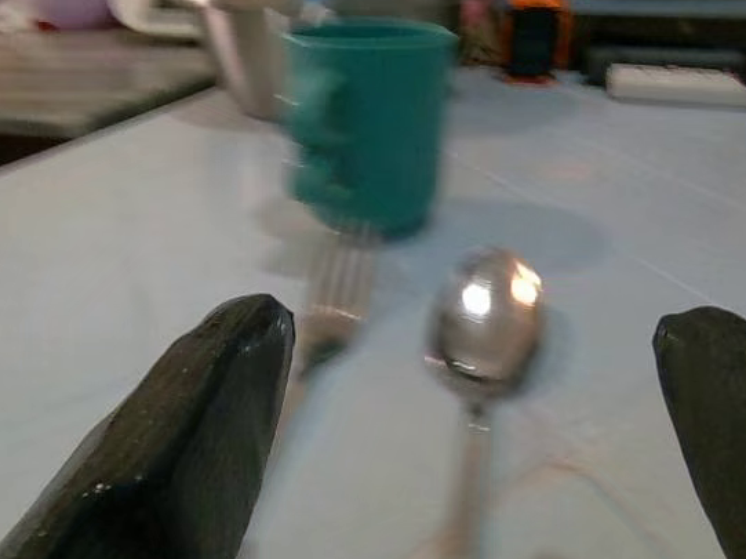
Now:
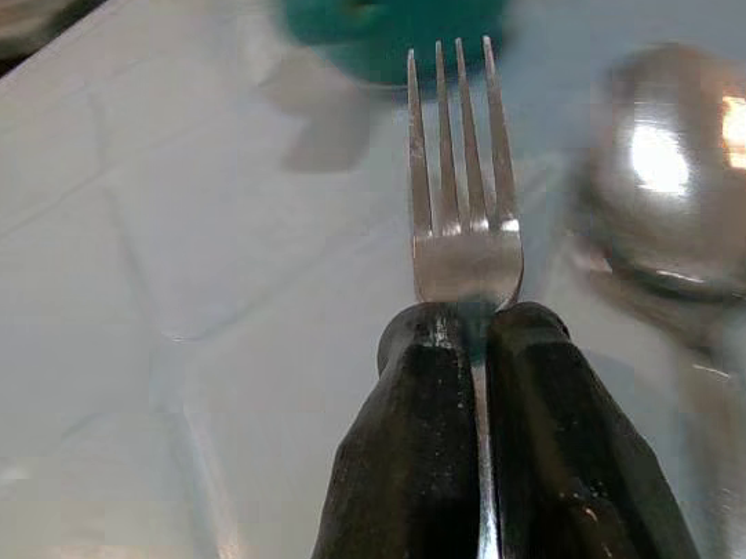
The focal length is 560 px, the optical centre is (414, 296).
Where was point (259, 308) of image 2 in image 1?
hidden
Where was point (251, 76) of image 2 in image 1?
[247, 204]
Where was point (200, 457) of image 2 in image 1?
hidden
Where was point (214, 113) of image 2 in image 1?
[215, 223]
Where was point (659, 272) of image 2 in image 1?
[465, 367]
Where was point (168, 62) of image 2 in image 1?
[184, 178]
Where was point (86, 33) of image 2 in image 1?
[117, 138]
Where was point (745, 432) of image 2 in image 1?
[483, 449]
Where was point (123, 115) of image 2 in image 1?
[143, 207]
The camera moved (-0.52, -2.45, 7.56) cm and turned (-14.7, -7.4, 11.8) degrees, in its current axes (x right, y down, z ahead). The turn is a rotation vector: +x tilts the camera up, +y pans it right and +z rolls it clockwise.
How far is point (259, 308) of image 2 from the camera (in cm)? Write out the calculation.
In image 1: hidden, so can't triangulate
Depth by eye ≈ 12.6 cm
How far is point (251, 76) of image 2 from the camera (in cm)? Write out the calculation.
In image 1: (247, 204)
Lens distortion: small
With the camera's turn undone = (247, 204) rotated by (14.7, 7.4, -11.8) degrees = (284, 85)
Parallax in x = 284 - 251 = 33 px
Pixels from centre = 284 - 414 = -130 px
Depth = (focal length * move right - pixels from centre * move ahead) / parallax = (560 * (-0.52) - (-130) * 7.56) / 33 = (-291.2 - (-982.8)) / 33 = 691.6 / 33 = 21.0 cm
